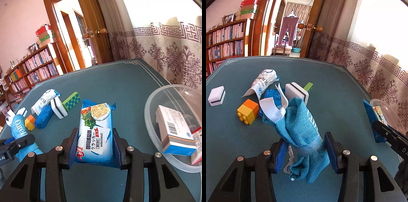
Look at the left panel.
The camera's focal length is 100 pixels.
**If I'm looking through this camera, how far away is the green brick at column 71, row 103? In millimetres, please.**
About 282 millimetres

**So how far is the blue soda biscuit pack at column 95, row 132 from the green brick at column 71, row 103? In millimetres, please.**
About 199 millimetres

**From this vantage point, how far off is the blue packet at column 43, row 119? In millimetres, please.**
About 240 millimetres

